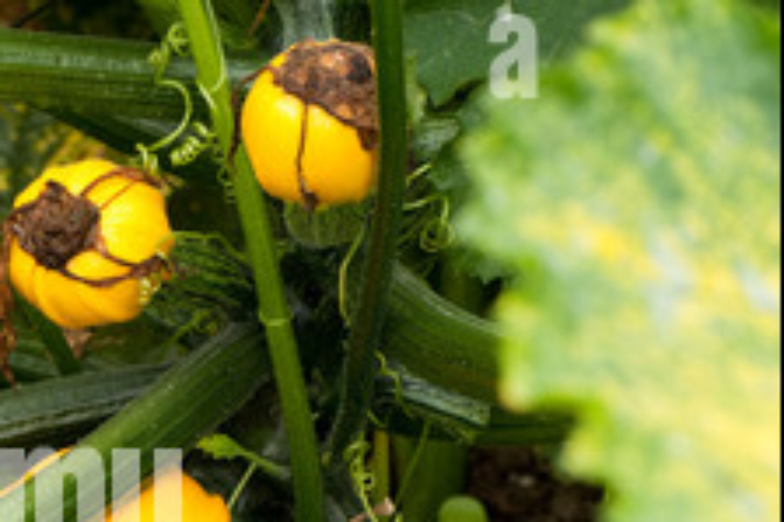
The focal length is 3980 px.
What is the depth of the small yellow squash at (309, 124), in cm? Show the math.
Edge pixels: (309, 40), (309, 209)
Real size ~ 4.8 cm
Size in pixels = 209 - 40 = 169 px
Distance from the camera = focal length * real size / size in pixels = 3980 * 4.8 / 169 = 113.0 cm
